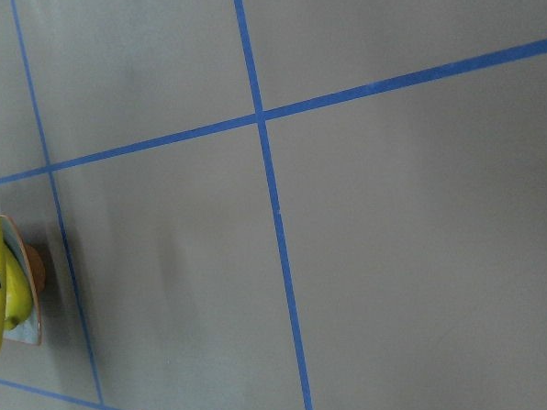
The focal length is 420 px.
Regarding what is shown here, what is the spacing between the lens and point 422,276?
387mm

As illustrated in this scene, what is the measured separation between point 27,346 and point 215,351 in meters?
0.463

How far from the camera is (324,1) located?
0.388m

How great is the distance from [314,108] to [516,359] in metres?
0.287

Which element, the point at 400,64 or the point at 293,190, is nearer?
the point at 400,64

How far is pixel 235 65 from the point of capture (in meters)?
0.451

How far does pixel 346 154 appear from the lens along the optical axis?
40.4cm

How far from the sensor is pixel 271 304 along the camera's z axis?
1.587 ft

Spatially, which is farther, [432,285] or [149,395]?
[149,395]

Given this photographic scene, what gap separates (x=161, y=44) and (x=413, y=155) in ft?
1.053

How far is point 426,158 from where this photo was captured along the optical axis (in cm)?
36.7

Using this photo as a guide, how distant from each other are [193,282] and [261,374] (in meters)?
0.141

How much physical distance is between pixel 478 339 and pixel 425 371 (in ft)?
0.204

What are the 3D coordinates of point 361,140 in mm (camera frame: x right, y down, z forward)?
(82, -60, 394)

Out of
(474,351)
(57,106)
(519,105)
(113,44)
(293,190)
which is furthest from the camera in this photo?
(57,106)

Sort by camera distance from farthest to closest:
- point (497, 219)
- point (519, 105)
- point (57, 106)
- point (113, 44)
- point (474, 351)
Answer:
point (57, 106) > point (113, 44) > point (474, 351) > point (497, 219) > point (519, 105)

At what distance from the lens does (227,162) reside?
481mm

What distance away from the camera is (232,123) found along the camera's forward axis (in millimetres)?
467

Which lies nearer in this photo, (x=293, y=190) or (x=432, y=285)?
(x=432, y=285)

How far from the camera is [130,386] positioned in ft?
2.135

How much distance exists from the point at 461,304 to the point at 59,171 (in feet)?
1.910

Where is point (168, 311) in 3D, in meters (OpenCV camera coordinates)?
(-0.142, 0.144, 0.577)

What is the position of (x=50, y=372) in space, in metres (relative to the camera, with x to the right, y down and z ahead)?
(-0.400, 0.302, 0.768)
